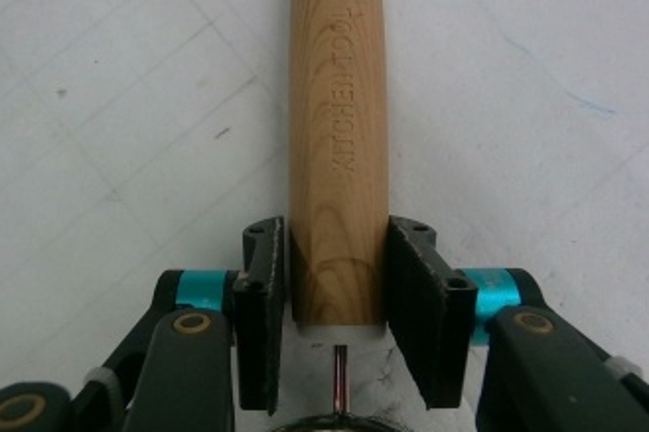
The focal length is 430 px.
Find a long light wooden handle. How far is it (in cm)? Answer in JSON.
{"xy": [338, 56], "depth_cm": 8.9}
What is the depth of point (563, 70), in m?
0.113
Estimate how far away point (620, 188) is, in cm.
11.1
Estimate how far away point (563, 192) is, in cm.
11.1
